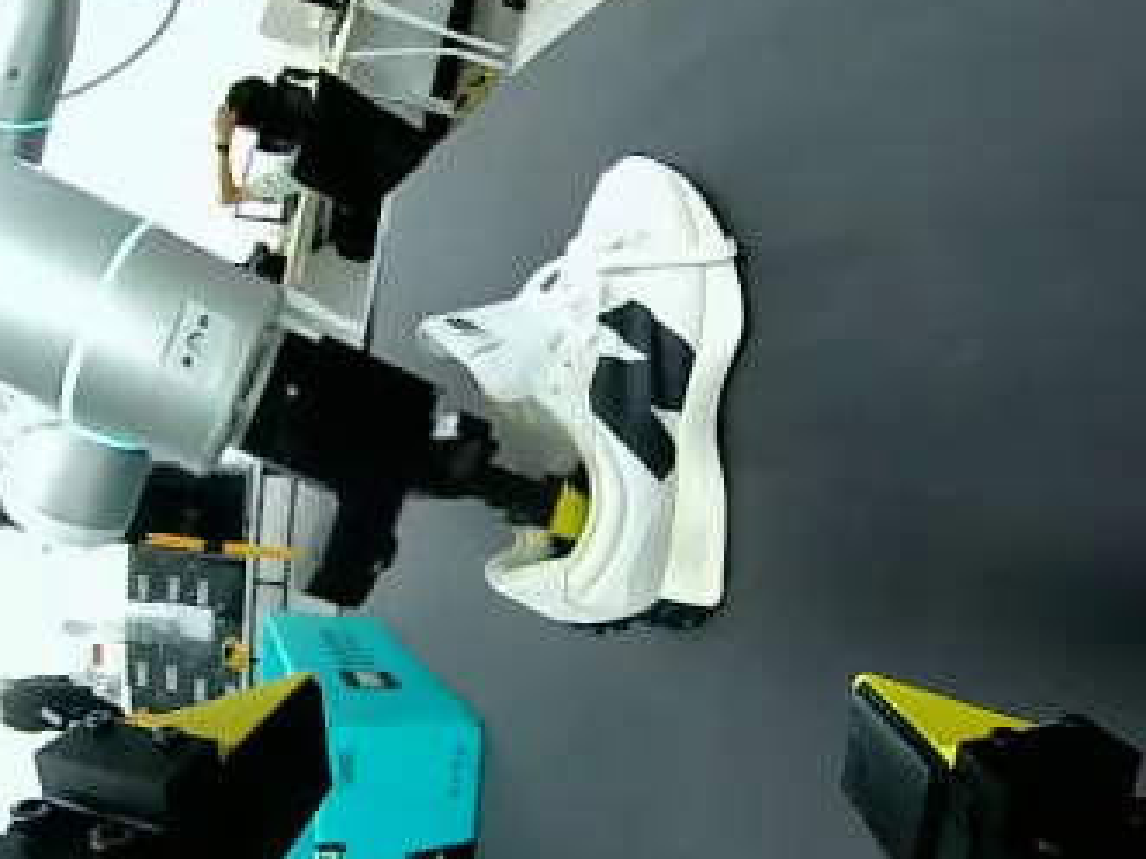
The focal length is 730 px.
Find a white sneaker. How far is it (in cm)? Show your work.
Position in the image: (614, 344)
Opposite edges: (568, 245), (630, 617)
Size in the image = sqrt((630 - 568)^2 + (617 - 245)^2) = 377 px
Real size ≈ 21.5 cm
Distance = focal length * real size / size in the image = 730 * 21.5 / 377 = 41.6 cm
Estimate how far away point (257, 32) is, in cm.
309.0
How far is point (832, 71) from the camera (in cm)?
37.1
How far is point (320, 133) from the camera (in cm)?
224.8
